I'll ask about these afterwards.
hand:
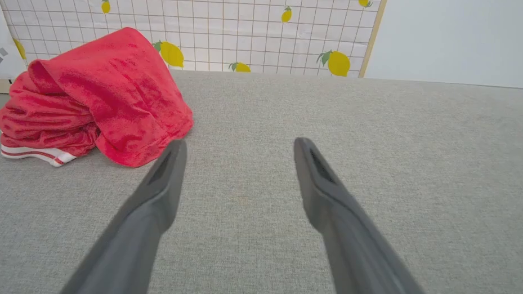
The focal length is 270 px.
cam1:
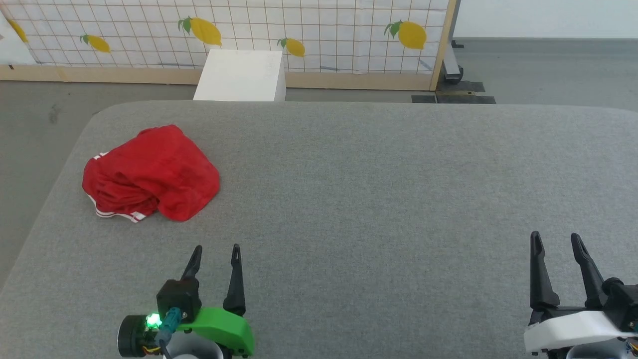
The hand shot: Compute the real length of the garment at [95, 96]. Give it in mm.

176

